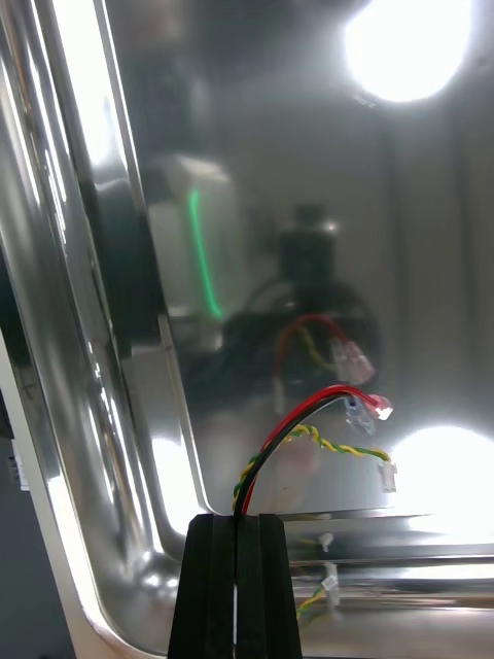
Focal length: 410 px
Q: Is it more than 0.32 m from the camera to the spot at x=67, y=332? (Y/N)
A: N
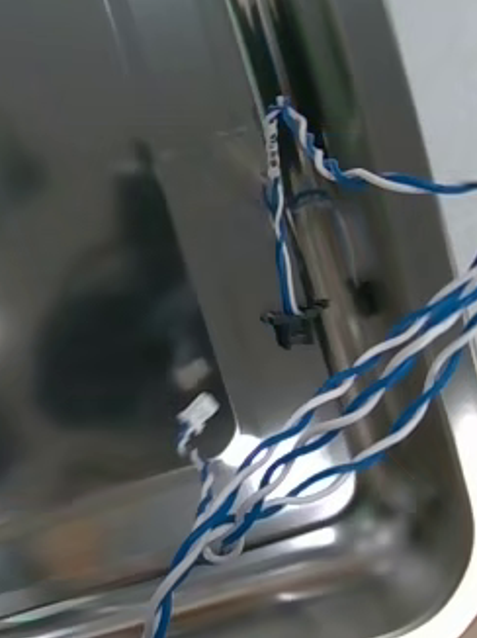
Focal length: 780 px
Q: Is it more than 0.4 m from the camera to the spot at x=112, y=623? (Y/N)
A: N
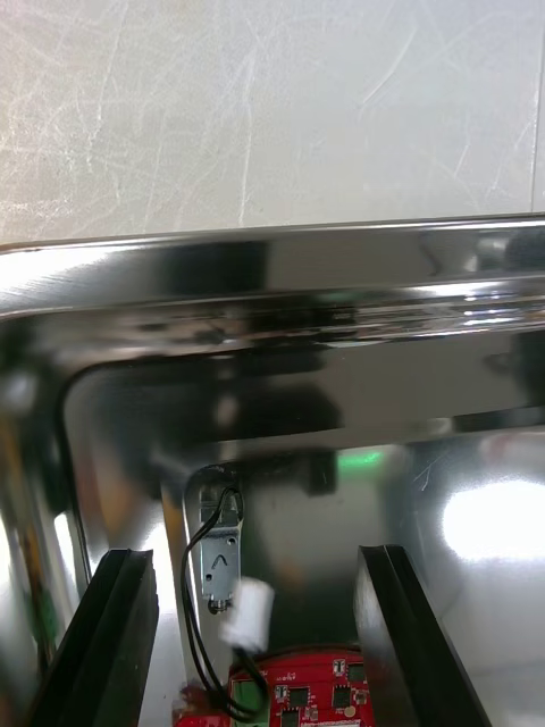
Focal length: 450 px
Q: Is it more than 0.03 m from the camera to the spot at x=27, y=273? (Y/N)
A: Y
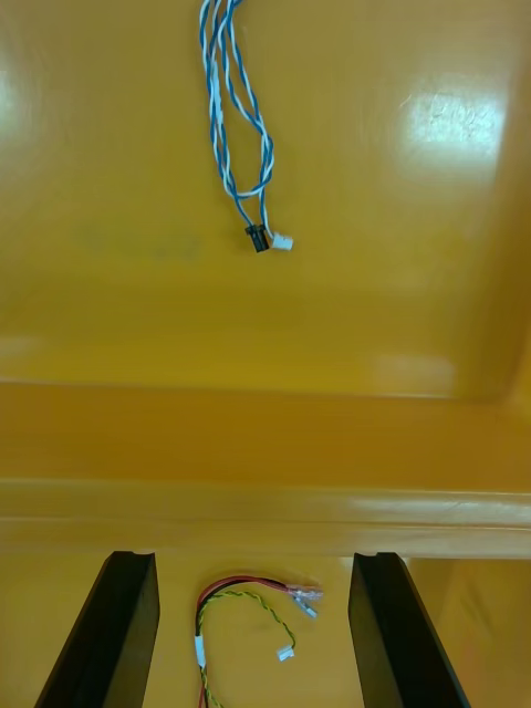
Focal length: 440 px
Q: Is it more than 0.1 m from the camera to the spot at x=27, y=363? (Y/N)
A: Y
